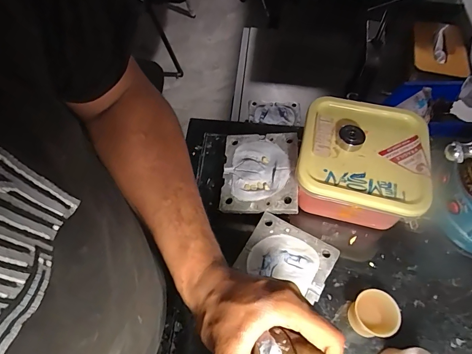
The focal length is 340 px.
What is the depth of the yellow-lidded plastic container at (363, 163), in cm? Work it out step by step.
Opposite edges: (296, 164), (431, 164)
True size ~ 20.3 cm
Apparent size = 431 - 296 = 135 px
Depth = focal length * true size / apparent size = 340 * 20.3 / 135 = 51.1 cm
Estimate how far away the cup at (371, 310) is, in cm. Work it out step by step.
Opposite edges: (347, 314), (401, 314)
True size ~ 6.9 cm
Apparent size = 401 - 347 = 54 px
Depth = focal length * true size / apparent size = 340 * 6.9 / 54 = 43.4 cm
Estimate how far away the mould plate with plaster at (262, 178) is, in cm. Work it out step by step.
Opposite edges: (258, 134), (258, 213)
True size ~ 11.9 cm
Apparent size = 213 - 134 = 79 px
Depth = focal length * true size / apparent size = 340 * 11.9 / 79 = 51.2 cm
